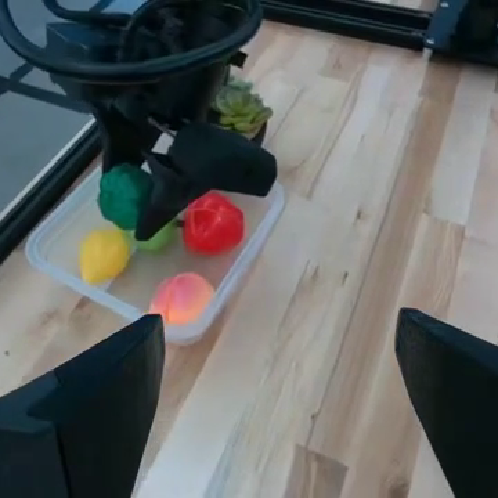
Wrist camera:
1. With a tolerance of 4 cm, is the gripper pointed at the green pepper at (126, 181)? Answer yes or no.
No.
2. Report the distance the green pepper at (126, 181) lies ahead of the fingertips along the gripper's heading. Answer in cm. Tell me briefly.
22.3 cm or so.
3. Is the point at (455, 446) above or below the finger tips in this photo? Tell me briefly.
The point at (455, 446) appears below the finger tips in the photo.
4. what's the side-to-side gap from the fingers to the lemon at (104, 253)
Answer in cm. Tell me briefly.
Estimate: 12.7 cm to the left.
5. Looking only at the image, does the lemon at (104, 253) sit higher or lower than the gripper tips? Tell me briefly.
The lemon at (104, 253) is higher in the image.
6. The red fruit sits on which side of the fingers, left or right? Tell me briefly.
left
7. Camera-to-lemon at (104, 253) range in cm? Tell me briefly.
I'd estimate 39.2 cm.
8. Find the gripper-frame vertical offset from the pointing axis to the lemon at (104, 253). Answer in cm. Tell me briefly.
Shift 7.8 cm down.
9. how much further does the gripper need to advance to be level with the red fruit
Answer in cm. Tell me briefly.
Estimated 28.6 cm.
